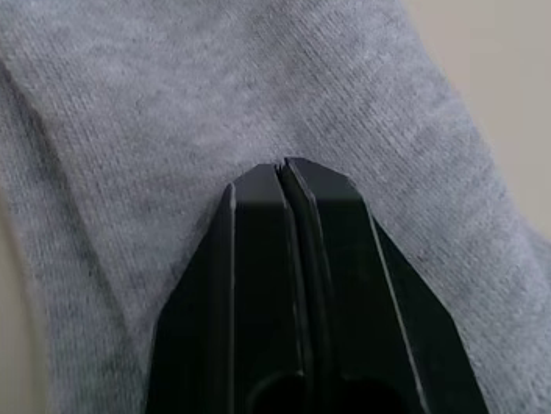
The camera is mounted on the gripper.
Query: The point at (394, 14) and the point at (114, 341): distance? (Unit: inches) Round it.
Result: approx 3 inches
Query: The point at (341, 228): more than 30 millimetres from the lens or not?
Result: Yes.
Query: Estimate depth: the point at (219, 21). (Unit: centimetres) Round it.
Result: It's about 11 centimetres away.
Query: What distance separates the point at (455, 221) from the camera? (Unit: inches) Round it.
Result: 4 inches from the camera.
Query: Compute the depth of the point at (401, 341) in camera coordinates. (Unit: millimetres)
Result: The depth is 63 millimetres.
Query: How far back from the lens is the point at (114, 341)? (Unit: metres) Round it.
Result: Roughly 0.08 metres.
